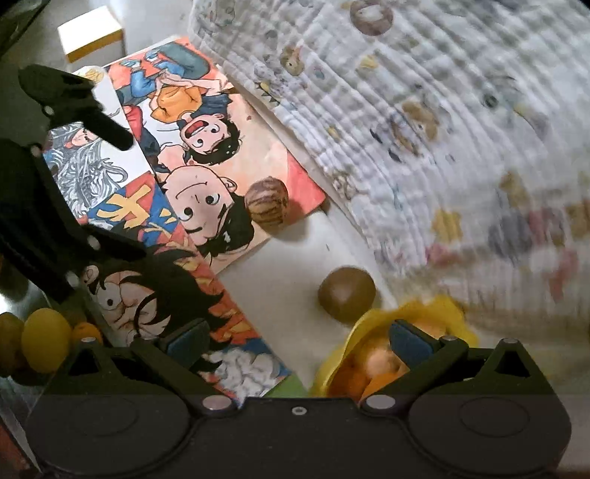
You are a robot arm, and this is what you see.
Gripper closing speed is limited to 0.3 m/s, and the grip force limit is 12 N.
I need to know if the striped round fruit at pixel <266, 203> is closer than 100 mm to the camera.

No.

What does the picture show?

A black gripper is over a pale surface with colorful cartoon artwork, round brown objects, a yellow container of orange items and a patterned white cloth.

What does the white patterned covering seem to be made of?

Quilted fabric

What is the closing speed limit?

The gripper closing speed limit is 0.3 m/s.

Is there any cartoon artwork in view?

Yes, there are cartoon characters on the left side.

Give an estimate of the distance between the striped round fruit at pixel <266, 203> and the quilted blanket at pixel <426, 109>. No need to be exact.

170 mm.

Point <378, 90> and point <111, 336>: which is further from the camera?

Point <111, 336>.

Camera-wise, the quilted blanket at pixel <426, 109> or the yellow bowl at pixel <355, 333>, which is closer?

The quilted blanket.

